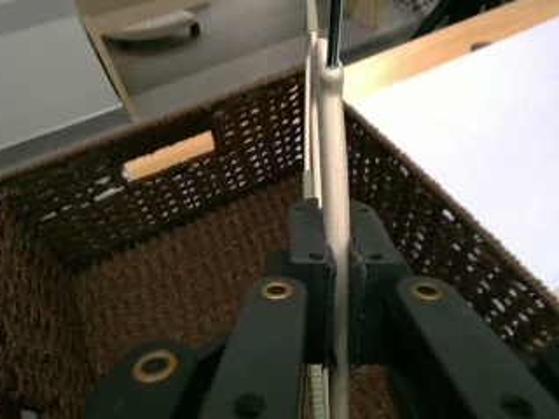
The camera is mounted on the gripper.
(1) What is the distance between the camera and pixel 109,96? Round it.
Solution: The distance from the camera to pixel 109,96 is 135 cm.
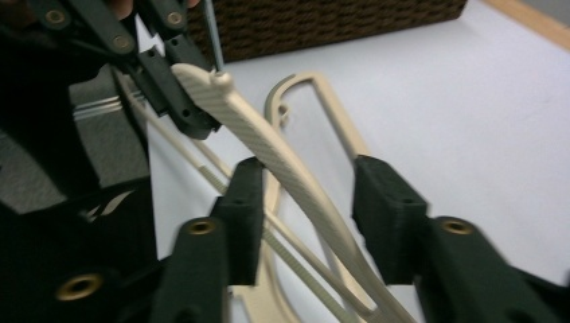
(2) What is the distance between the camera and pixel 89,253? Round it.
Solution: The distance from the camera to pixel 89,253 is 29 cm.
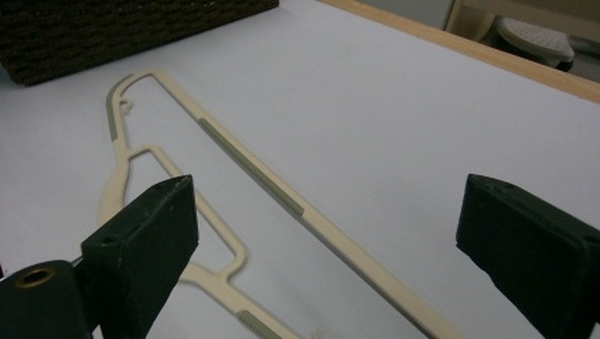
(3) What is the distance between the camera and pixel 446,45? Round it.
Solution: The distance from the camera to pixel 446,45 is 45 cm.
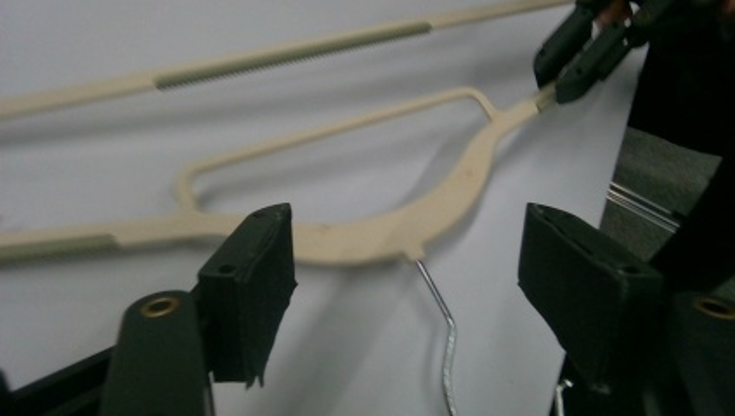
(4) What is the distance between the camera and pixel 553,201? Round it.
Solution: The distance from the camera to pixel 553,201 is 20 cm.
